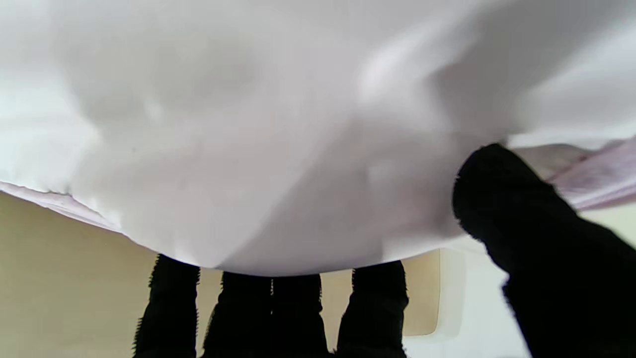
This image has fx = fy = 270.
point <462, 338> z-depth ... 39.8 cm
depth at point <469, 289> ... 41.6 cm
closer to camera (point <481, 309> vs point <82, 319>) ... point <82, 319>
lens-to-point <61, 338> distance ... 21.4 cm
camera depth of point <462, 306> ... 40.4 cm
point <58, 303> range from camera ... 21.7 cm
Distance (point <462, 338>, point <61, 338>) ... 47.8 cm
